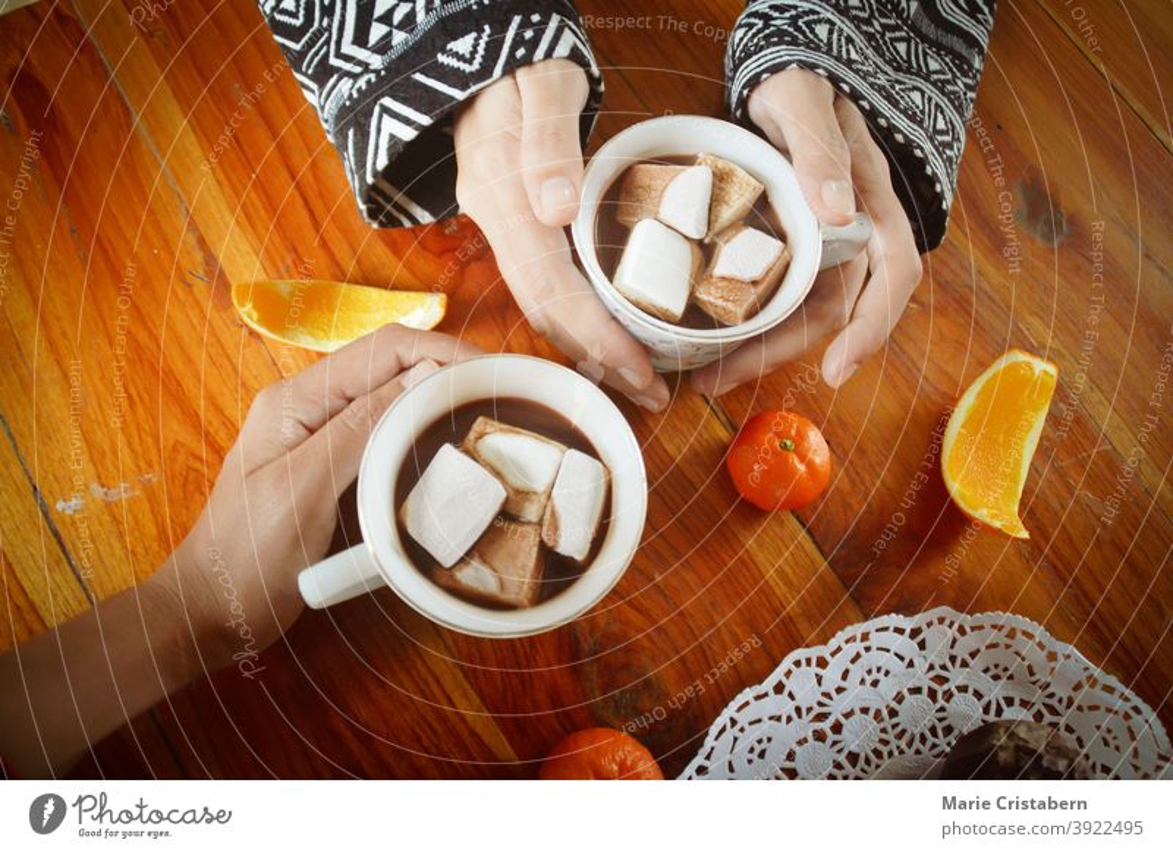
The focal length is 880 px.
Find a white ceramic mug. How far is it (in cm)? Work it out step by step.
Location: (398, 452)
Opposite edges: (301, 590), (626, 423)
Size in the image = √((626 − 301)² + (590 − 423)²) = 365 px
Real size ≈ 11.8 cm
Distance from the camera = focal length × real size / size in the image = 880 × 11.8 / 365 = 28.4 cm
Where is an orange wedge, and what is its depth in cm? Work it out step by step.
Location: (330, 311)
Opposite edges: (236, 310), (443, 311)
Size in the image = √((443 − 236)² + (311 − 310)²) = 207 px
Real size ≈ 7.5 cm
Distance from the camera = focal length × real size / size in the image = 880 × 7.5 / 207 = 31.9 cm
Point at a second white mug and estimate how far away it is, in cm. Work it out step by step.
Location: (780, 198)
Opposite edges: (584, 178), (815, 274)
Size in the image = √((815 − 584)² + (274 − 178)²) = 250 px
Real size ≈ 8.3 cm
Distance from the camera = focal length × real size / size in the image = 880 × 8.3 / 250 = 29.2 cm
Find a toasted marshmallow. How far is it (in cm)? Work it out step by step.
Location: (452, 505)
Opposite edges: (430, 553), (471, 459)
Size in the image = √((471 − 430)² + (553 − 459)²) = 103 px
Real size ≈ 3.3 cm
Distance from the camera = focal length × real size / size in the image = 880 × 3.3 / 103 = 28.2 cm
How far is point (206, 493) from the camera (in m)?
0.313
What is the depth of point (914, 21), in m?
0.335
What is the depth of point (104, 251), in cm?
31.3
